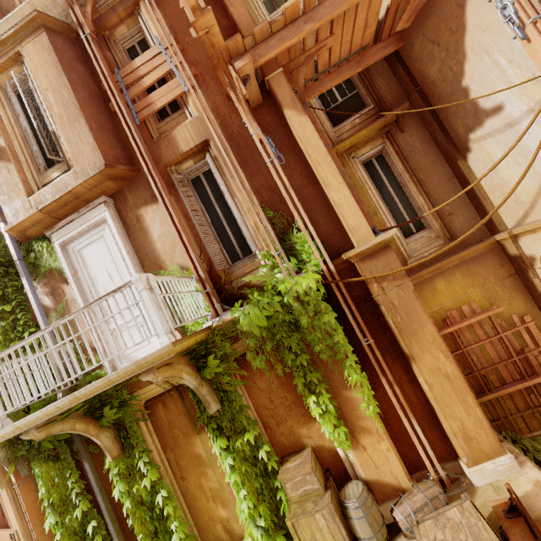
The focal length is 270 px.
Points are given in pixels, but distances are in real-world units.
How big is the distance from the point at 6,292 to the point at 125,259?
3.26 metres

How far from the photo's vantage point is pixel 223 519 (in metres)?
5.54

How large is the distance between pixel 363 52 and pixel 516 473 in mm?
8840

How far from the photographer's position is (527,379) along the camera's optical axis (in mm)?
5785

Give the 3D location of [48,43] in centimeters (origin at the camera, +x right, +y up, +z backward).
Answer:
(-492, 503, -599)

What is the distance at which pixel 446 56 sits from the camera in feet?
18.3

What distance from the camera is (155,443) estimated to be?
578 centimetres

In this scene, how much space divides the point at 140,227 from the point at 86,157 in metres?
1.77

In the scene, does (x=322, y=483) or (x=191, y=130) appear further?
(x=191, y=130)

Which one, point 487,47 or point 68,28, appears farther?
point 68,28

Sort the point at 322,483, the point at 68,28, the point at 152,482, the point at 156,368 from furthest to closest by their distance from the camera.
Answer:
the point at 68,28 → the point at 152,482 → the point at 322,483 → the point at 156,368

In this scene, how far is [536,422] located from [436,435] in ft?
9.60

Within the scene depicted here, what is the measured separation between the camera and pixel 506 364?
5992mm

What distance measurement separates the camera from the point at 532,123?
4320mm

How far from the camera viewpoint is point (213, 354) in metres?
5.04

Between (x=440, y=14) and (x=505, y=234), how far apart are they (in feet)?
15.0

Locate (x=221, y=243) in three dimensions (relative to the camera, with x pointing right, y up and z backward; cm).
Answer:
(-112, 64, -626)

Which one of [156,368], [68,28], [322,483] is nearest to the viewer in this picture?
[156,368]

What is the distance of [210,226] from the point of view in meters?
6.18

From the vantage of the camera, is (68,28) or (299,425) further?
(68,28)

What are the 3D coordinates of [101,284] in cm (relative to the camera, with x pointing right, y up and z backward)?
(-382, -31, -609)

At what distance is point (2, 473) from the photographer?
23.7 ft

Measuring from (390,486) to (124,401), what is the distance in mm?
5245
